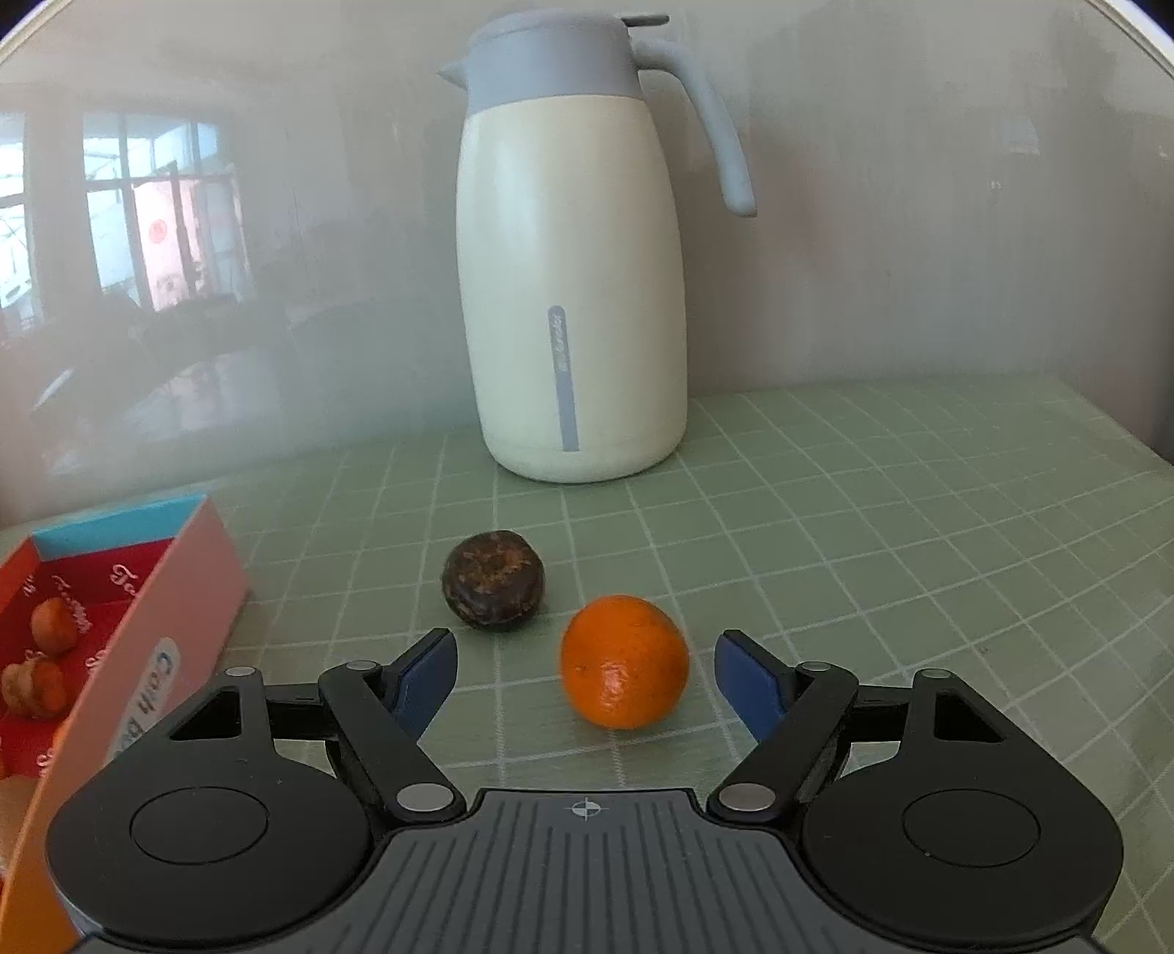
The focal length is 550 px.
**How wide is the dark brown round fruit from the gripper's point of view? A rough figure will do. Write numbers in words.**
Four centimetres

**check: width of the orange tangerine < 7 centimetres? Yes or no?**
Yes

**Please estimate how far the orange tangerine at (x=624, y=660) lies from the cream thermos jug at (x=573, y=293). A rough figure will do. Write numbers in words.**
Eighteen centimetres

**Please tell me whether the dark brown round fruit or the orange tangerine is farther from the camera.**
The dark brown round fruit

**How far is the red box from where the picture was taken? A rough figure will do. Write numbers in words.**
Eighteen centimetres

